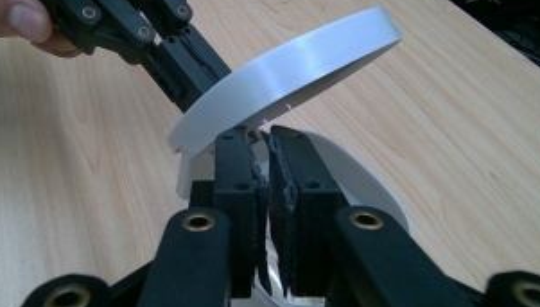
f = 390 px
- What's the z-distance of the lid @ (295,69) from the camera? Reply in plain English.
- In camera coordinates, the lid @ (295,69) has a depth of 4.2 inches.
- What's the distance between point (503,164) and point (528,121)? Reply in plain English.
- Going straight from point (503,164) to point (528,121) covers 3.0 inches.
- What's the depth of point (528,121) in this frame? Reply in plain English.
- From where the picture was taken, point (528,121) is about 15.7 inches away.
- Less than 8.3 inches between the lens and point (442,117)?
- No
